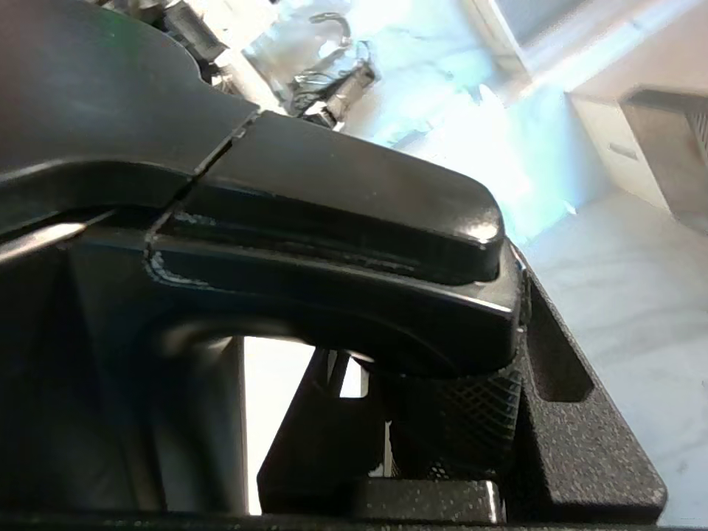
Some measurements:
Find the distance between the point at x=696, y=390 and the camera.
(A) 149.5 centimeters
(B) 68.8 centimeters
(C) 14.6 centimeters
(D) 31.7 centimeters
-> B
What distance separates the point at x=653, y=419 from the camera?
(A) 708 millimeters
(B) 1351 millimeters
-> A
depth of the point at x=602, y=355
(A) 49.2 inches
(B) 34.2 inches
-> B
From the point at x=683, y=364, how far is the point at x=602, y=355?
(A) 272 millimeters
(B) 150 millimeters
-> B
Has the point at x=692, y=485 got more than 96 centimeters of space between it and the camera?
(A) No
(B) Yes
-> A
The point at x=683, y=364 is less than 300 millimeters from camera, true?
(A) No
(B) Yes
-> A
